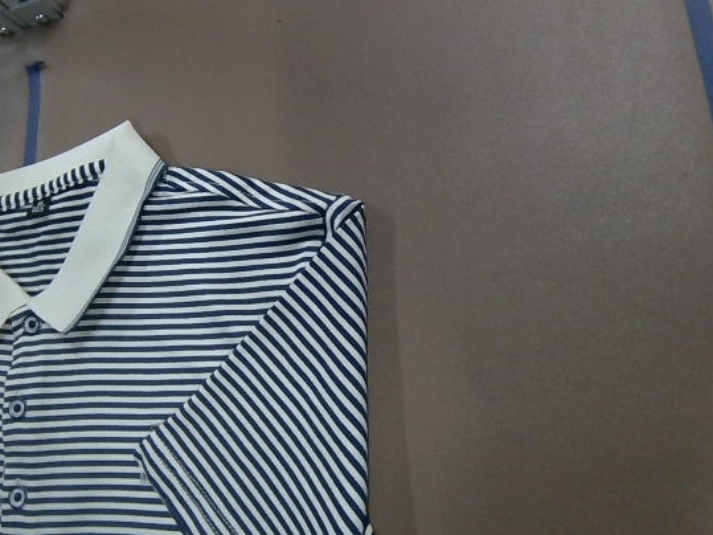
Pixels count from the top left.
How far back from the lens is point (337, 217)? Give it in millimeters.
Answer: Looks like 315 millimeters.
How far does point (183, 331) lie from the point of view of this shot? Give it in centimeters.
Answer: 33.9 centimeters.
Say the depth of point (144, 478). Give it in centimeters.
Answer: Depth: 32.6 centimeters.
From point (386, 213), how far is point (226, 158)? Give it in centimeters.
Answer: approx 10.7 centimeters
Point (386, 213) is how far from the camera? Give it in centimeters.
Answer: About 32.2 centimeters.
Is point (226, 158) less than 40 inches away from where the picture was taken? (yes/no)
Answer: Yes
